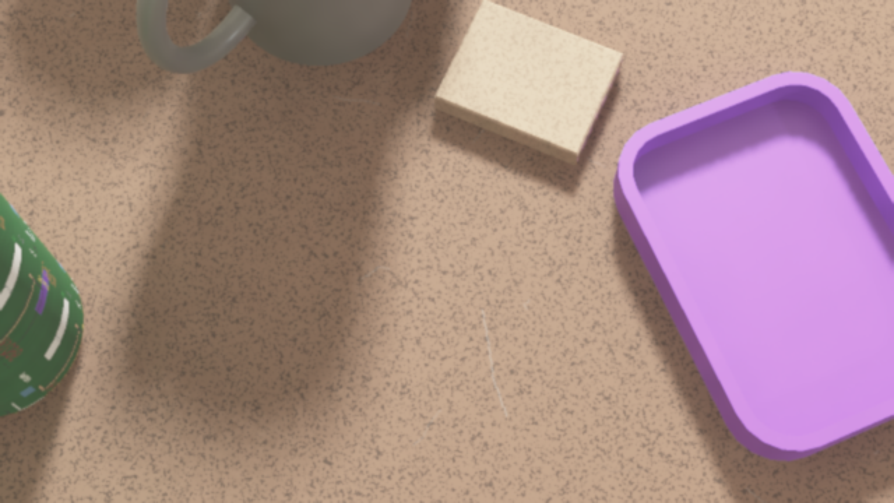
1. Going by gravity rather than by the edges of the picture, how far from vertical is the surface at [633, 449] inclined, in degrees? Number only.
90
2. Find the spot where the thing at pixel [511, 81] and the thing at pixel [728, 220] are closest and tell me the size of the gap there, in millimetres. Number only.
15
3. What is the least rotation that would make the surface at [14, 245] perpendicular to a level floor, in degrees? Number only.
0
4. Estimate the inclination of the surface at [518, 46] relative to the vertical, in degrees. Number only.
90
